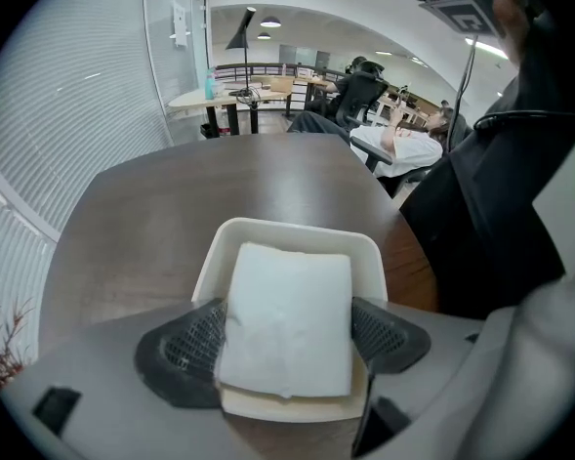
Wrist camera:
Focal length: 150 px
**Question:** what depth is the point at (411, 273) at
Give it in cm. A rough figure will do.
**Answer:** 16

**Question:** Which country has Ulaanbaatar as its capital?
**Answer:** Mongolia

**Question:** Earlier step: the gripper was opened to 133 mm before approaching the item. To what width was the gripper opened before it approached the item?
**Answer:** It was opened to 133 mm.

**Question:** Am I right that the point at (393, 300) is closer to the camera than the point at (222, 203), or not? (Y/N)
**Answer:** Y

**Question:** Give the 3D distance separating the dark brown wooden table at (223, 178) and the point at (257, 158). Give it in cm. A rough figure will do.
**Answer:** 8

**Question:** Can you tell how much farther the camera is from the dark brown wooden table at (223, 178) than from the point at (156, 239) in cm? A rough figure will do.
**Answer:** 7

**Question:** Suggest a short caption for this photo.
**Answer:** Gripper holding a white item over a tray

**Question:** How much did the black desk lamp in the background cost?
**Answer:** I can't tell the lamp's price from a photo.

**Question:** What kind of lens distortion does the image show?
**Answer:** Wide-angle fisheye curvature

